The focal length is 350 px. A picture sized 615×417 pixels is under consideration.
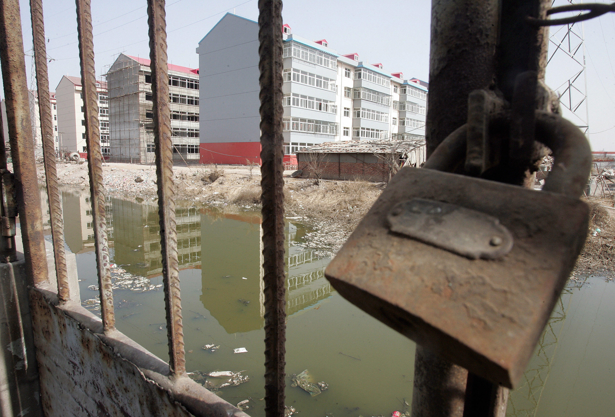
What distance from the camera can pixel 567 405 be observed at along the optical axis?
397 cm

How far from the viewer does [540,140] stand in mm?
571

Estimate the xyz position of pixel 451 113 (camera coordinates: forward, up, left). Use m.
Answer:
(0.72, 0.19, -0.29)

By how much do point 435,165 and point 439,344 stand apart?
31cm

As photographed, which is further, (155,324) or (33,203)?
(155,324)

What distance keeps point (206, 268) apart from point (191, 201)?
9.83 meters

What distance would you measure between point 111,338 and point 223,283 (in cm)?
511

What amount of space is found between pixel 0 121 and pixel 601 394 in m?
6.60

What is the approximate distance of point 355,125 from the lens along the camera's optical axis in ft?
127

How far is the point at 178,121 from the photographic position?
3609 centimetres

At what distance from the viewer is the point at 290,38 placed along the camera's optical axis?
89.0 feet

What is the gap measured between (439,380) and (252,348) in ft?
14.6

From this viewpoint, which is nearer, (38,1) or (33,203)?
(38,1)

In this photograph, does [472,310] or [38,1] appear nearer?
[472,310]

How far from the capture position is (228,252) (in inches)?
356

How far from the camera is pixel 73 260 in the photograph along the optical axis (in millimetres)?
2752

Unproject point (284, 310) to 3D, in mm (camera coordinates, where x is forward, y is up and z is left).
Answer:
(1122, -324, 72)

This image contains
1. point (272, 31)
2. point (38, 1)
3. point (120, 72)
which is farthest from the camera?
point (120, 72)

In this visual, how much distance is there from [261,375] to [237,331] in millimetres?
1179

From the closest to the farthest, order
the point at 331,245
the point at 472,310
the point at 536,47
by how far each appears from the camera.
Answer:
the point at 472,310, the point at 536,47, the point at 331,245

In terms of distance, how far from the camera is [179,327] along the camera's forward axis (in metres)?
1.51

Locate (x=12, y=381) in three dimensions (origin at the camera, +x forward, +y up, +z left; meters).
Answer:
(2.76, -1.35, 2.29)

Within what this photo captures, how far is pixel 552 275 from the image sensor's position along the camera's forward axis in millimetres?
431
